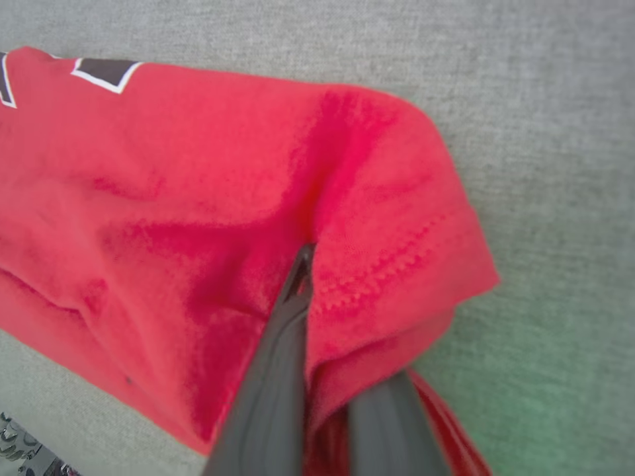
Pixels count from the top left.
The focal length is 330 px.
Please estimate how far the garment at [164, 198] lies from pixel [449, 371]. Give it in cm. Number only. 10.8
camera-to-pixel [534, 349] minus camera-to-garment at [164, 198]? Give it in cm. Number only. -3.4
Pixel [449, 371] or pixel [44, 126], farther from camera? pixel [44, 126]
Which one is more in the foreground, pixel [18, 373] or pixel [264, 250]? pixel [264, 250]
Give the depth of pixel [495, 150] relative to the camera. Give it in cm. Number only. 8.4
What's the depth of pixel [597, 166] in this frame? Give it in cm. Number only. 7.7
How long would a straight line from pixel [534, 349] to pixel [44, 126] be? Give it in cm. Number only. 20.8
